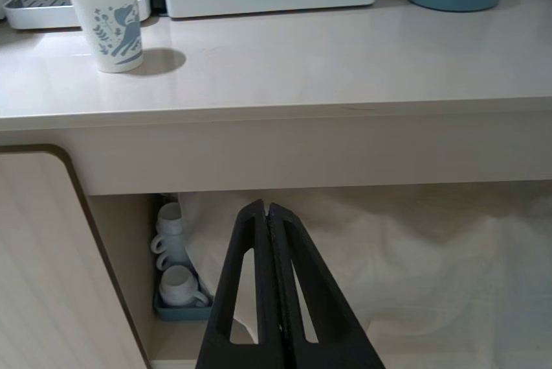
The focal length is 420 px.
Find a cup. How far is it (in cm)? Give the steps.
Position in the image: (107, 30)
Edge pixels: (84, 34), (140, 30)
Span in the image = √((140 − 84)² + (34 − 30)²) = 56 px
True span ≈ 5.7 cm
Depth = focal length × true span / span in the image = 420 × 5.7 / 56 = 42.8 cm
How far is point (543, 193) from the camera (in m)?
0.70
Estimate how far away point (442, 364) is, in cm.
73.2
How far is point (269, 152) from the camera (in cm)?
42.8
